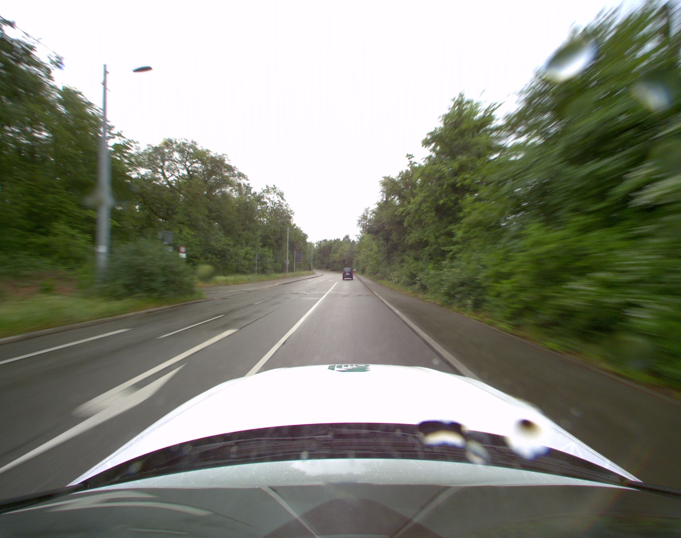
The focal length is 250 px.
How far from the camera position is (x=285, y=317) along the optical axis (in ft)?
28.3

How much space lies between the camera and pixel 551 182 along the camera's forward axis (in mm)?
5366

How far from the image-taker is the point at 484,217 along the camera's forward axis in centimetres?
1087

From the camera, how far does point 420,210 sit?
592 inches

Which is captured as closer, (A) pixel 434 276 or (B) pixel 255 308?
(B) pixel 255 308

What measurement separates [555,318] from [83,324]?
11788 mm

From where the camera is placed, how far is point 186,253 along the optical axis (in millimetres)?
23505

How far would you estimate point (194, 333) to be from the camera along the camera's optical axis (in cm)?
632

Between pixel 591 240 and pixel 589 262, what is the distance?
433 millimetres

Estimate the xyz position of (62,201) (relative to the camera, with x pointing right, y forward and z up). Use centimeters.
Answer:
(-1812, 1635, 421)

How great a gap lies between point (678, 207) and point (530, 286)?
2541mm

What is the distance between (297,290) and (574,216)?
692 inches

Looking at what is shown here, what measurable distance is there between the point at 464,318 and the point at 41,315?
11377 millimetres

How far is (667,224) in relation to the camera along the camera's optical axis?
362 centimetres

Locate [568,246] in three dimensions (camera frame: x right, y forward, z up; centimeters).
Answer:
(417, 476, 38)

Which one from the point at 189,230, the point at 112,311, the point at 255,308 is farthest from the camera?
the point at 189,230

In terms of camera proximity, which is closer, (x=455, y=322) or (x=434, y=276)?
(x=455, y=322)

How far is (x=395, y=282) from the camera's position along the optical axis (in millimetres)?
21043

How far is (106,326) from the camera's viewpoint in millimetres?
7798

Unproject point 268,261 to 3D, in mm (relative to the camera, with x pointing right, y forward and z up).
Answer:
(-10851, 36160, 832)

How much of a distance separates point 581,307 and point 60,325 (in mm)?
11606

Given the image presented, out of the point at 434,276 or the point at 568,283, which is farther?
the point at 434,276

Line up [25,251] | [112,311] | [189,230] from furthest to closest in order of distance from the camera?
1. [189,230]
2. [25,251]
3. [112,311]
